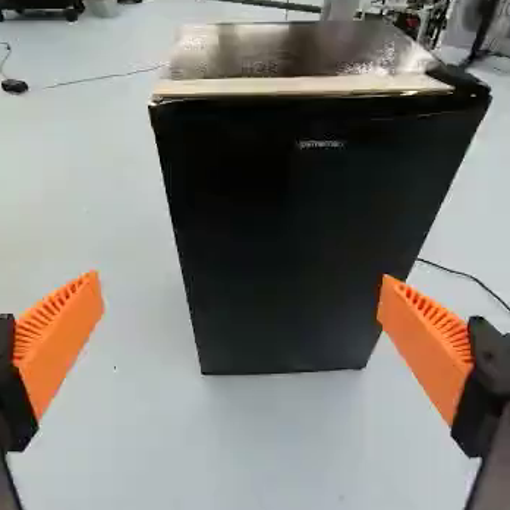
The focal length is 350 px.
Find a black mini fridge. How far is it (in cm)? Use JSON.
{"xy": [309, 236], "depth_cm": 62.9}
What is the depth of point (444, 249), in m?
1.344
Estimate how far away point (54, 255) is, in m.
1.313
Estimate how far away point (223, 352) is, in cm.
89.0
